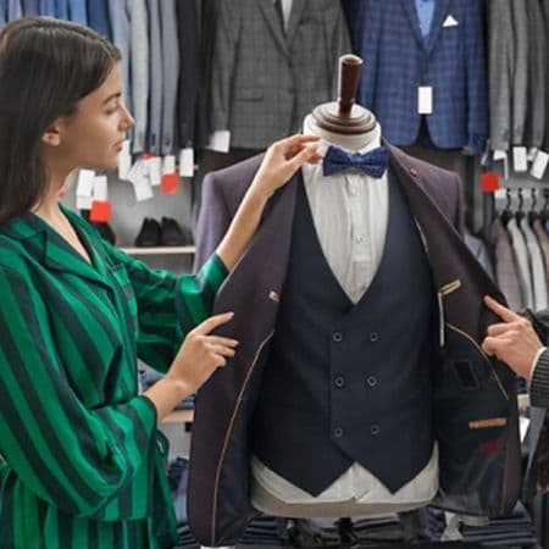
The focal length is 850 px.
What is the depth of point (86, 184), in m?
3.191
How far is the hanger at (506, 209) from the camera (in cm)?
357.6
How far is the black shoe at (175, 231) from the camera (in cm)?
348.4
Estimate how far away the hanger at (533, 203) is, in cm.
363.1
